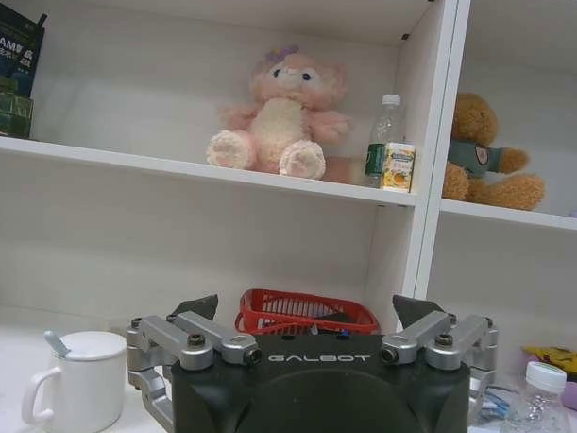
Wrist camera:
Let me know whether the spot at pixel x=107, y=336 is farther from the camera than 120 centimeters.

no

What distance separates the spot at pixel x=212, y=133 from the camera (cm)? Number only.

80

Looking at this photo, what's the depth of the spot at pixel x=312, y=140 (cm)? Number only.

69

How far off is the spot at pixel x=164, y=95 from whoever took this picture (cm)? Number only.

79

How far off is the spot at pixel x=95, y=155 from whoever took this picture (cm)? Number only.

56

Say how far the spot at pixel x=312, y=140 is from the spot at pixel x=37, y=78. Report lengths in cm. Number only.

62

